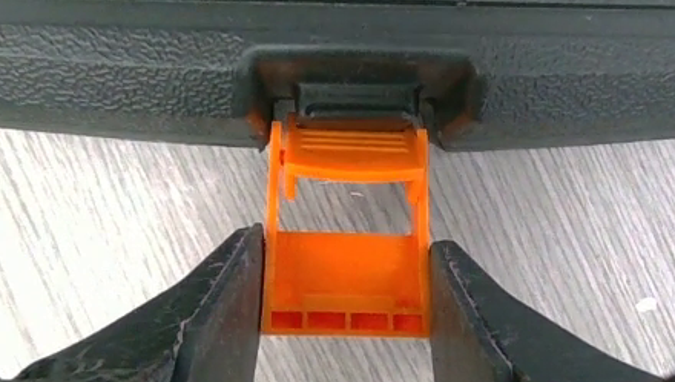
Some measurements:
Query: quick q: the orange latch at 344,160 farther from cam than the spot at pixel 477,220? Yes or no?
Result: no
Query: Kindly provide the distance between the spot at pixel 477,220 and the orange latch at 344,160. Report lengths in meters.
Result: 0.066 m
Query: How far are the spot at pixel 143,232 and the spot at pixel 34,5 from each other? Report lengths in meters.
Result: 0.081 m
Query: Quick check: how far is the spot at pixel 619,9 from the spot at pixel 399,355? Report lengths in meters.
Result: 0.112 m
Query: how far away is the spot at pixel 619,9 from the camera in this shot
Report lengths in meters.
Result: 0.126 m
Query: How far from the spot at pixel 246,160 is the spot at pixel 399,39? Report lengths in meters.
Result: 0.079 m
Query: What depth would a depth sensor at the camera report for the spot at pixel 143,232? Report lengths in meters.
Result: 0.190 m
Query: Please tell me the depth of the spot at pixel 399,39 as seen from the camera. Report lengths in meters.
Result: 0.124 m
